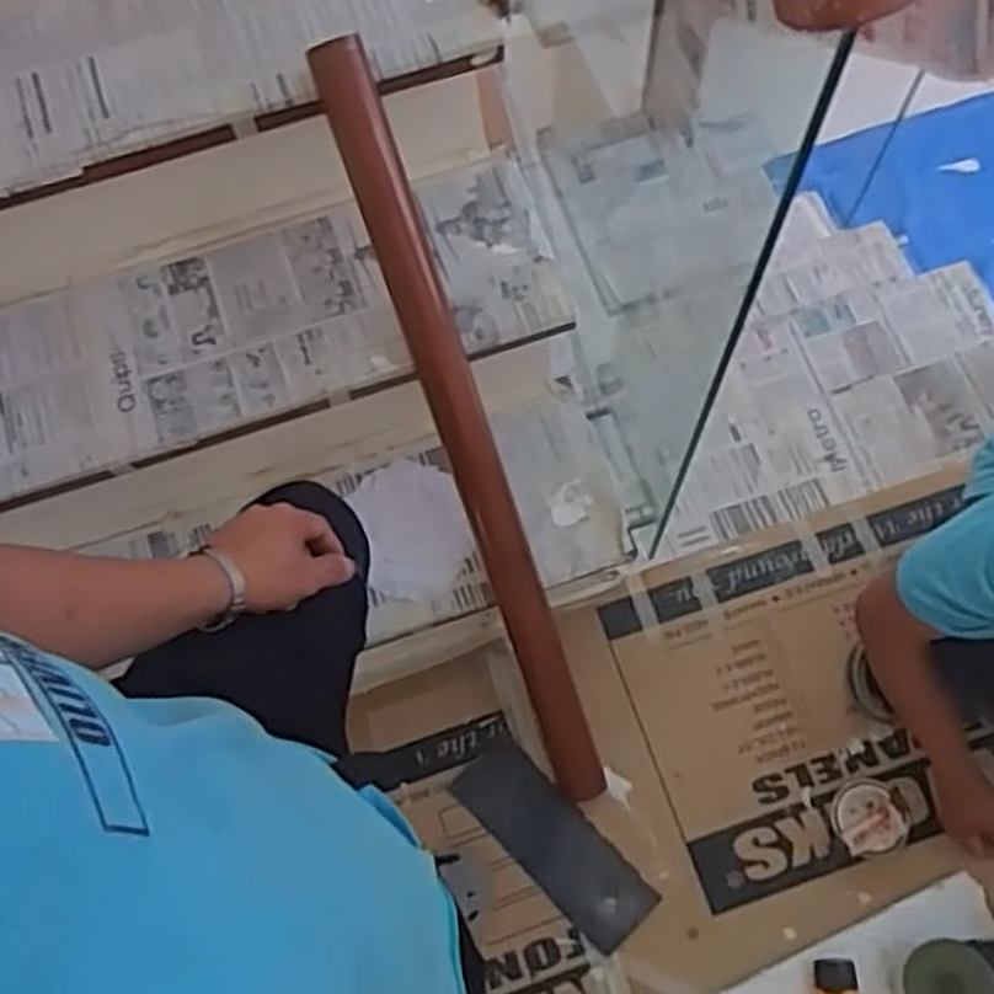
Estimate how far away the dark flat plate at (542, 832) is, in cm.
137.3
